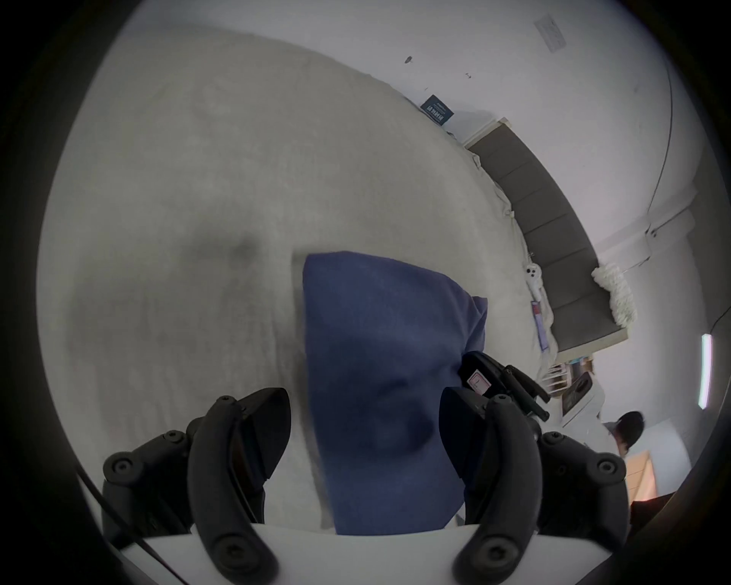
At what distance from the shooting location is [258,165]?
0.458 ft

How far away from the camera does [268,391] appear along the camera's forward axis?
90 millimetres

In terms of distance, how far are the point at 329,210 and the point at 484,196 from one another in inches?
25.37

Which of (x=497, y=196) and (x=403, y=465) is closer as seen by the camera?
(x=403, y=465)

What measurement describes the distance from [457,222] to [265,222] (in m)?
0.322

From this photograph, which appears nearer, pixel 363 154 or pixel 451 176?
pixel 363 154

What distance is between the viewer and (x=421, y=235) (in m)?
0.248

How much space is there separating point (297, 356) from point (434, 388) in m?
0.123

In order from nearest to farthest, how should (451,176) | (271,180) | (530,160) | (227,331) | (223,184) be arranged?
(227,331) → (223,184) → (271,180) → (451,176) → (530,160)

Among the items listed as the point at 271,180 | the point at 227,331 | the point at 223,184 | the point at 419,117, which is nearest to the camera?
the point at 227,331

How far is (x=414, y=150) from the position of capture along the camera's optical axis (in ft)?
1.177

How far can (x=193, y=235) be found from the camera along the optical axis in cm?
9.7

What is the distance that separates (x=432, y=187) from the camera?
33.2 centimetres

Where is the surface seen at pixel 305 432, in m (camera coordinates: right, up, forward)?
(-0.035, -0.080, 0.104)

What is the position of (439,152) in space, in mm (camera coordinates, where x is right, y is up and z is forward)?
(195, 376, 477)

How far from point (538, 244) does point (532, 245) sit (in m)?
0.026

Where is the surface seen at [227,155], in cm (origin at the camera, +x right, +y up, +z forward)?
(-10.9, 10.8, 12.4)

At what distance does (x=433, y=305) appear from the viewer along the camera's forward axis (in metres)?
0.192

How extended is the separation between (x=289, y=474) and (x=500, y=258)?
0.556 metres

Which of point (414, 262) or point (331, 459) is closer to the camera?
point (331, 459)

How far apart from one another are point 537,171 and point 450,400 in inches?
43.18

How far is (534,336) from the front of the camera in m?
0.497

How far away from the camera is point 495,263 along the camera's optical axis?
1.368 feet
